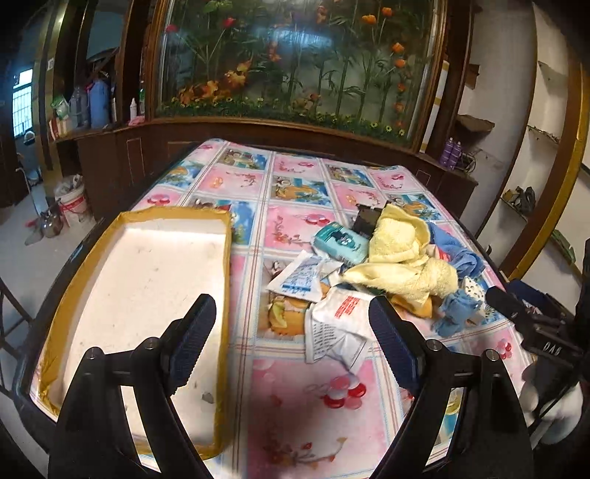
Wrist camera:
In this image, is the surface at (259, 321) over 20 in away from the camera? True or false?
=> False.
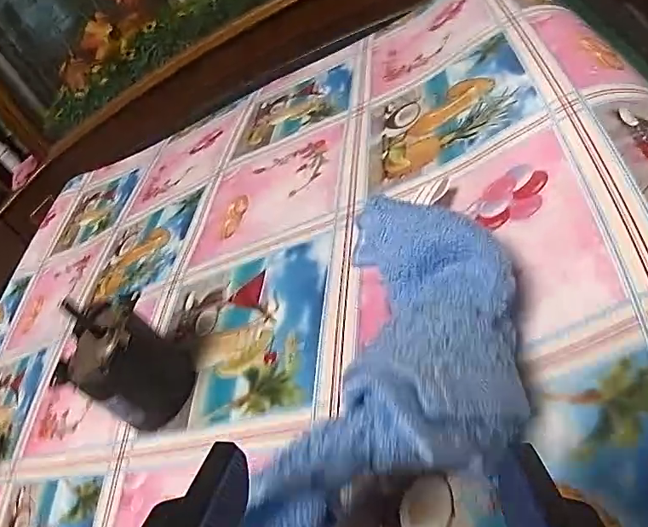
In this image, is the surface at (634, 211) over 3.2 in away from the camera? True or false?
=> True.
